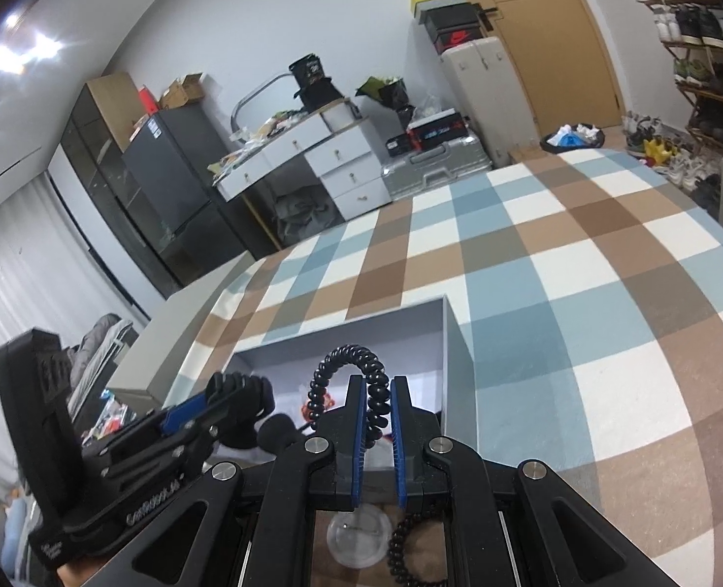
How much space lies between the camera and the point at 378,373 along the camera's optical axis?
0.397 ft

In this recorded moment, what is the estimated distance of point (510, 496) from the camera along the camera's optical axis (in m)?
0.058

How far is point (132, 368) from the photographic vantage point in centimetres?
48.8

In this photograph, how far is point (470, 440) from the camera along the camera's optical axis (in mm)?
133

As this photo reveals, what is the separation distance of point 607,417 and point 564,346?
59 mm

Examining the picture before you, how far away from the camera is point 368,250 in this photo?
0.416 meters

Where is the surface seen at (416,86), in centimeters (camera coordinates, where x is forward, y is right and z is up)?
(153.4, 31.8, 128.0)

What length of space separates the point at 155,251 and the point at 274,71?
170.2 cm

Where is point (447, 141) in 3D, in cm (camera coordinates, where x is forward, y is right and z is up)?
(114.6, 35.7, 65.5)

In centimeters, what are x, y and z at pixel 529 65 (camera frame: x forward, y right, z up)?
(126.1, 100.1, 143.5)

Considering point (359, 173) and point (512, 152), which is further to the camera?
point (359, 173)

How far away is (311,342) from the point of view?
0.209 m

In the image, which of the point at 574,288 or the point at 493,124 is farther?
the point at 493,124

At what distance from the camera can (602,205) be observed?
23.7 cm

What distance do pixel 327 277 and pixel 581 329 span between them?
12.55 inches

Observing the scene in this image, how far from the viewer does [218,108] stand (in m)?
1.772

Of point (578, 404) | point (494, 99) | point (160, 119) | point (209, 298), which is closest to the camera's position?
point (578, 404)

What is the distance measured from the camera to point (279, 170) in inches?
78.23

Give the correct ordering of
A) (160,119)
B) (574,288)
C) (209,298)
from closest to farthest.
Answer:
(574,288) < (209,298) < (160,119)

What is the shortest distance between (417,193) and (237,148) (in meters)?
1.491

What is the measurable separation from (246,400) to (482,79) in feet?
4.943

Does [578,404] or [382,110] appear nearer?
[578,404]

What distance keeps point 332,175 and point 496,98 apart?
3.085ft
